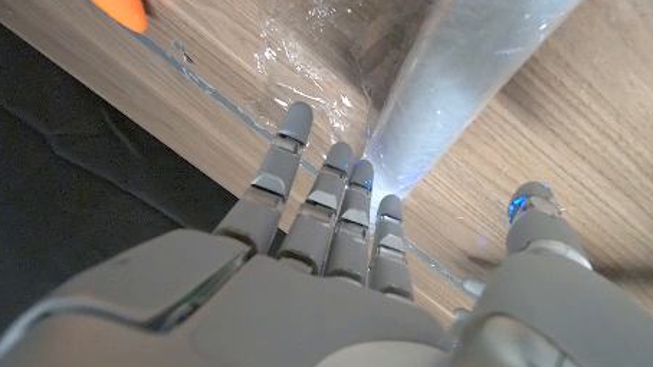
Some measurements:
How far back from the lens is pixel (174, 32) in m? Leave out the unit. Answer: 0.319
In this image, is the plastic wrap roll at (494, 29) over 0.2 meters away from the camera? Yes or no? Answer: no
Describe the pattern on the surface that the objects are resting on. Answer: It has a streaky wood grain pattern.
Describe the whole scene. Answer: A grey robotic hand reaches over a wooden surface toward a shiny, translucent cylinder with clear plastic film beside it. Part of an orange object shows near the top left corner, and a dark area lies along the left side.
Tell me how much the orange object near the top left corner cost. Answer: Can't tell from the photo.
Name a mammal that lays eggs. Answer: The platypus is a mammal that lays eggs.
